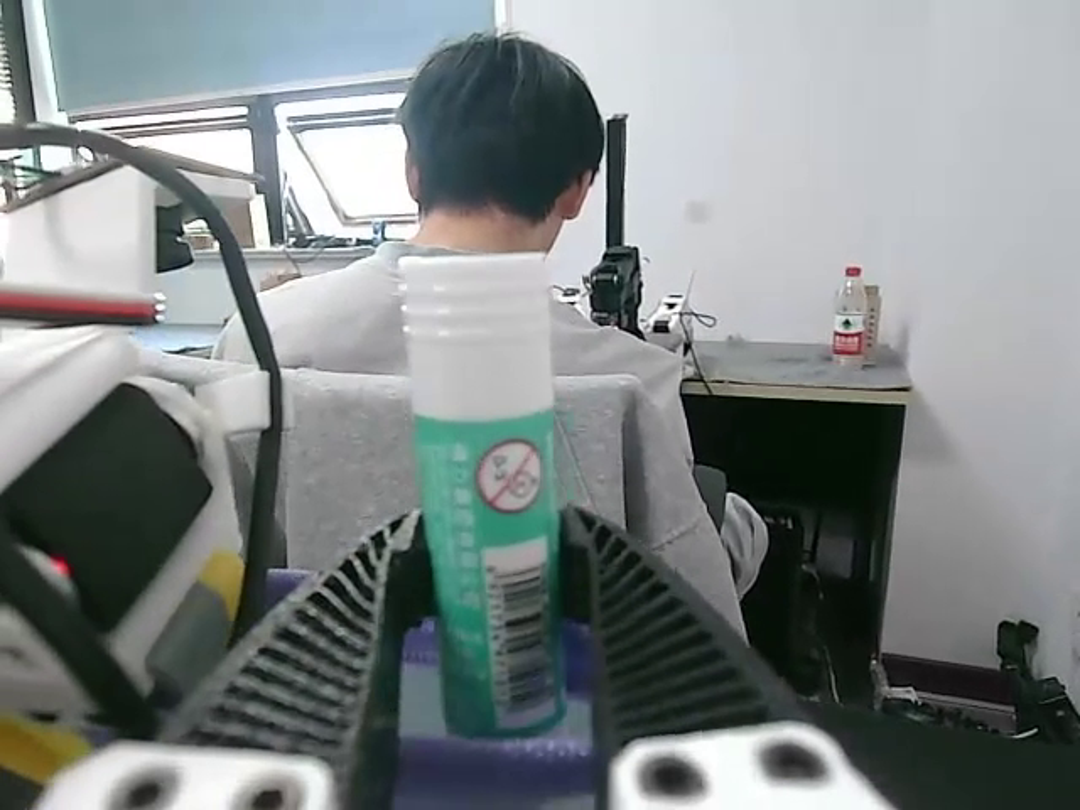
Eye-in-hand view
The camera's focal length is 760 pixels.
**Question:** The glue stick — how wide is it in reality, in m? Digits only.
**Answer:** 0.021

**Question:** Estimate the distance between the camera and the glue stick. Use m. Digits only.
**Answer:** 0.112

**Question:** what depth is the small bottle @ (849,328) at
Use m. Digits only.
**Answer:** 1.655

